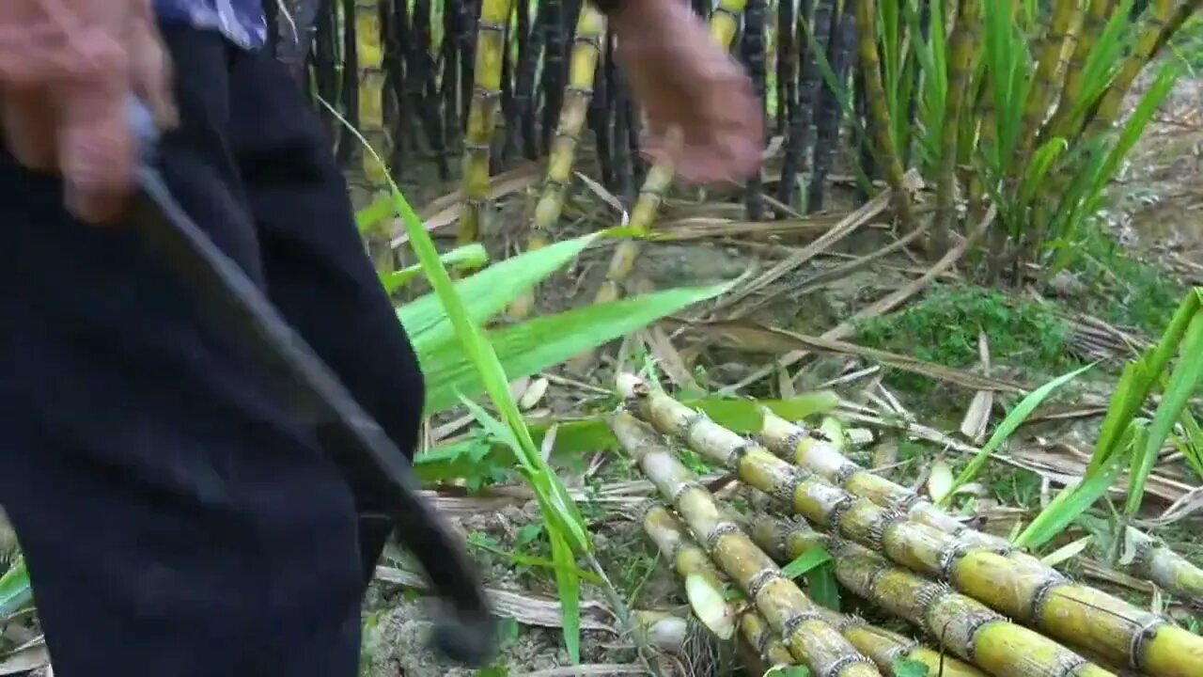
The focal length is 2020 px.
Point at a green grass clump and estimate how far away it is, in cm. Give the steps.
Pixel: (962, 326)
Edges: (859, 331), (1069, 334)
Span in pixels = sqrt((1069 - 859)^2 + (334 - 331)^2) = 210 px
Physical span ≈ 28.0 cm
Depth = focal length * physical span / span in pixels = 2020 * 28.0 / 210 = 269.3 cm
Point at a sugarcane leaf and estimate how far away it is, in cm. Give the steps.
Pixel: (601, 433)
Edges: (414, 466), (836, 398)
Span in pixels = sqrt((836 - 414)^2 + (466 - 398)^2) = 427 px
Physical span ≈ 45.8 cm
Depth = focal length * physical span / span in pixels = 2020 * 45.8 / 427 = 216.7 cm
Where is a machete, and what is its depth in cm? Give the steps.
Pixel: (316, 402)
Edges: (128, 108), (493, 653)
Span in pixels = sqrt((493 - 128)^2 + (653 - 108)^2) = 656 px
Physical span ≈ 42.5 cm
Depth = focal length * physical span / span in pixels = 2020 * 42.5 / 656 = 130.9 cm
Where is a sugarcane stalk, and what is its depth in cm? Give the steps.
Pixel: (860, 480)
Edges: (654, 393), (1012, 548)
Span in pixels = sqrt((1012 - 654)^2 + (548 - 393)^2) = 390 px
Physical span ≈ 38.8 cm
Depth = focal length * physical span / span in pixels = 2020 * 38.8 / 390 = 201.0 cm
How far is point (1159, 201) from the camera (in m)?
3.179
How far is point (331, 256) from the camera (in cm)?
165.2
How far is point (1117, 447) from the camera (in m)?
2.032
